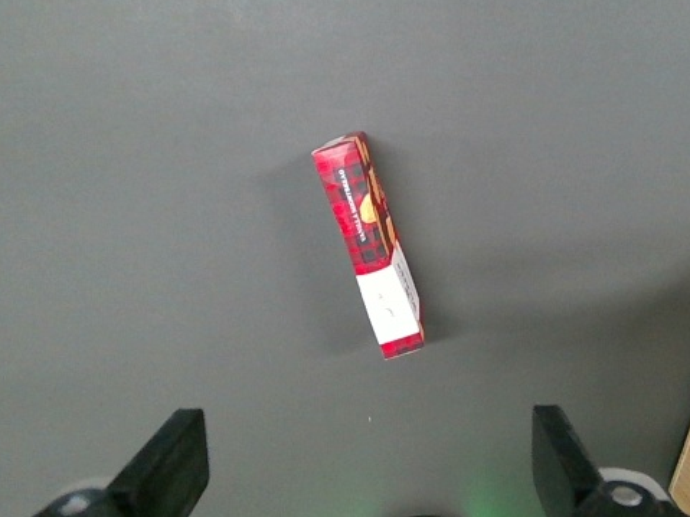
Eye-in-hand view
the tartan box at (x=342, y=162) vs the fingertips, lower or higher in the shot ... higher
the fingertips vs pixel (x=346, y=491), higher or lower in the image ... higher
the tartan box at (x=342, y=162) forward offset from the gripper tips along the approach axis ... 14 in
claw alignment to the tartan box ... left 2 in / up 2 in
